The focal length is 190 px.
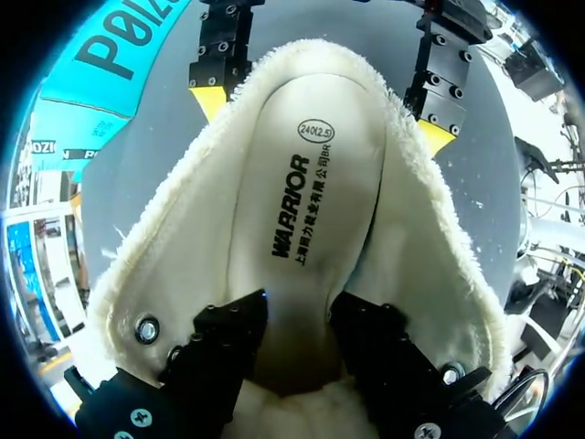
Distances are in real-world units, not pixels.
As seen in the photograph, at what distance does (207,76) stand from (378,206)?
103mm

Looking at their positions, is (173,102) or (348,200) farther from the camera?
(173,102)

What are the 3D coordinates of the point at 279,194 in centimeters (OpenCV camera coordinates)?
(-0.9, -1.5, 9.3)

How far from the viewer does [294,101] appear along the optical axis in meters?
0.082

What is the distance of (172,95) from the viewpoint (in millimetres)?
125

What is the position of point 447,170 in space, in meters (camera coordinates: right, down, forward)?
(0.094, -0.035, 0.092)

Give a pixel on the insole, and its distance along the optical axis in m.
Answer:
(302, 183), 0.090 m

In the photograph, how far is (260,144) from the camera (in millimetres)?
89

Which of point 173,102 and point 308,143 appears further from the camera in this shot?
point 173,102

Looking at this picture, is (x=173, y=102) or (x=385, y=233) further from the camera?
(x=173, y=102)

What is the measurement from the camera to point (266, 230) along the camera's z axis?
0.097 meters

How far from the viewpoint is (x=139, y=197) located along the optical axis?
0.475 feet

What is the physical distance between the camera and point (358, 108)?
7.9 cm

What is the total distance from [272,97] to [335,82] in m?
0.033

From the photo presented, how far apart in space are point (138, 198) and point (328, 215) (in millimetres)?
186

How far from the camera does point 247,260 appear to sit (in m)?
0.100

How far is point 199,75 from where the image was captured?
0.061 meters

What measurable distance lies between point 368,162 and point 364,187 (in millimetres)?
12
